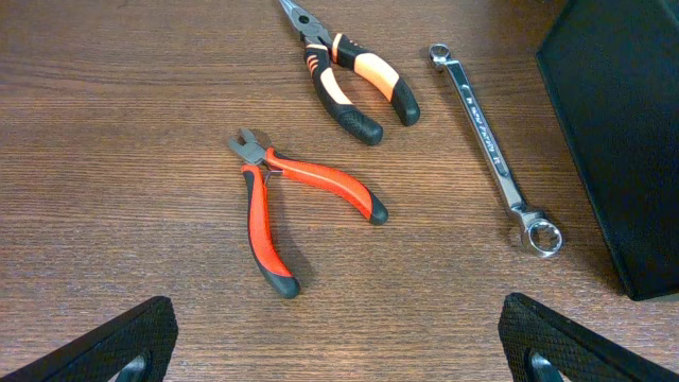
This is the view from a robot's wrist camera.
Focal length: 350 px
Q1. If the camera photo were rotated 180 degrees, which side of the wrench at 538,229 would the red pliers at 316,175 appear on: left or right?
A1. right

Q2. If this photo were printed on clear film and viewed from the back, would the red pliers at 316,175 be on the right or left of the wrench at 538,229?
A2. right

